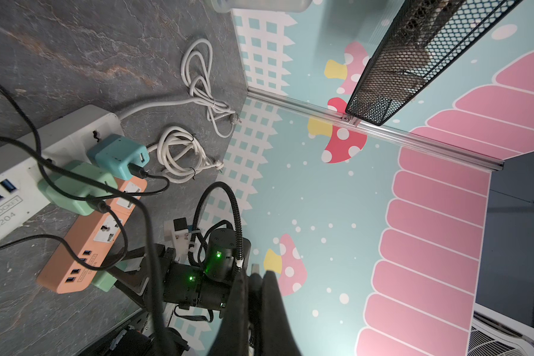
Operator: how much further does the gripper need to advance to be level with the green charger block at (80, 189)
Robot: 92 millimetres more.
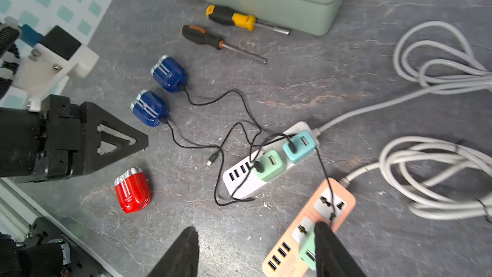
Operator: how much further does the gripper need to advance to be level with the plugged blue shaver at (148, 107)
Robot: 313 millimetres more.
